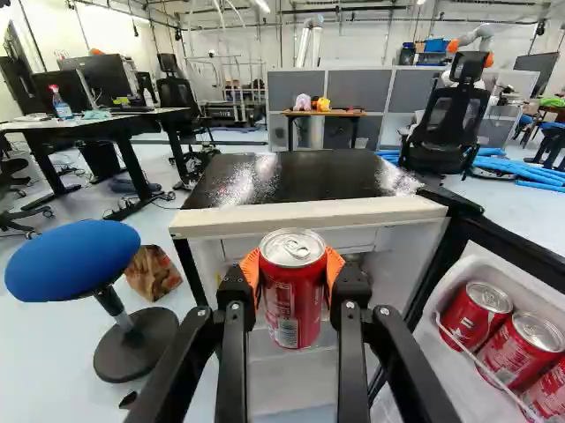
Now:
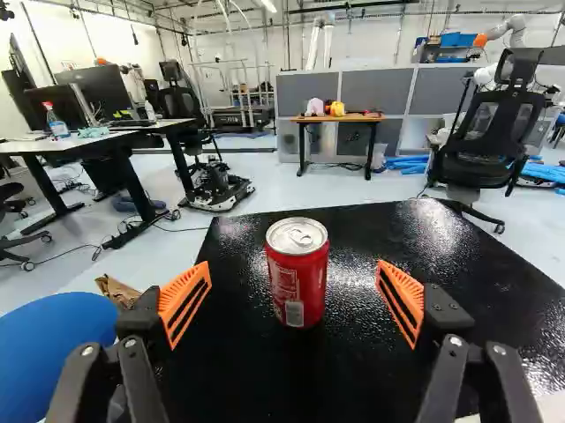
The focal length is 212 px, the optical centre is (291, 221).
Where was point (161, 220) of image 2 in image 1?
[158, 200]
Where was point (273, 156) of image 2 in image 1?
[264, 148]
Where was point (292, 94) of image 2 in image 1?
[282, 90]
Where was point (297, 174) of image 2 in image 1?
hidden
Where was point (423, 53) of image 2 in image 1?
[400, 55]
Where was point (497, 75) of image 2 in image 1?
[451, 74]
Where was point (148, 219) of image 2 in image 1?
[146, 198]
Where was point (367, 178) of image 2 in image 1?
hidden
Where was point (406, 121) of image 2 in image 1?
[386, 118]
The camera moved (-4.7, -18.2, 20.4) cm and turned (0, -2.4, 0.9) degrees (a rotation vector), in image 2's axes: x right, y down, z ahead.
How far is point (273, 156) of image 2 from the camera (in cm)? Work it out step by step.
Same point in image 1: (264, 148)
Lens distortion: small
Corrected for the turn = (264, 148) rotated by (0, 2.4, -0.9) degrees = (272, 149)
Shift in y = 149 - 156 = -7 px, too small to triangulate
Depth ~ 373.6 cm
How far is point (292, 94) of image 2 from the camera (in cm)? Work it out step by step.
Same point in image 1: (282, 90)
Lens distortion: small
Corrected for the turn = (282, 90) rotated by (0, 2.4, -0.9) degrees = (289, 90)
Shift in y = 90 - 94 = -4 px, too small to triangulate
Depth ~ 264.7 cm
